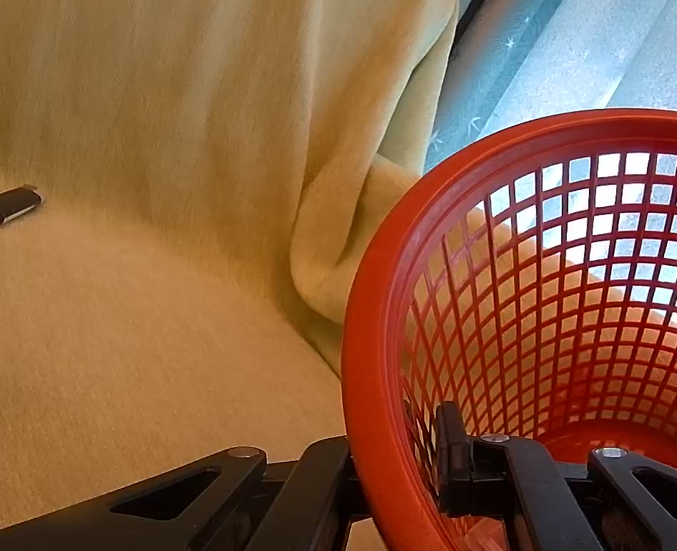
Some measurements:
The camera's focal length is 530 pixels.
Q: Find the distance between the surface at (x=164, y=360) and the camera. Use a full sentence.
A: The surface at (x=164, y=360) appears at a camera distance of 12.7 in.
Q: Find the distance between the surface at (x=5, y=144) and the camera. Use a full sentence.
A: The surface at (x=5, y=144) appears at a camera distance of 13.3 in.
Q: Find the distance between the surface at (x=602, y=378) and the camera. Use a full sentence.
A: The surface at (x=602, y=378) appears at a camera distance of 8.0 in.
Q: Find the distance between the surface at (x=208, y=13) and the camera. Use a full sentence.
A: The surface at (x=208, y=13) appears at a camera distance of 14.5 in.
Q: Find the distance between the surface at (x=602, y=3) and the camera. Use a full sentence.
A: The surface at (x=602, y=3) appears at a camera distance of 20.4 in.
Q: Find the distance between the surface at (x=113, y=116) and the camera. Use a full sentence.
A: The surface at (x=113, y=116) appears at a camera distance of 14.6 in.
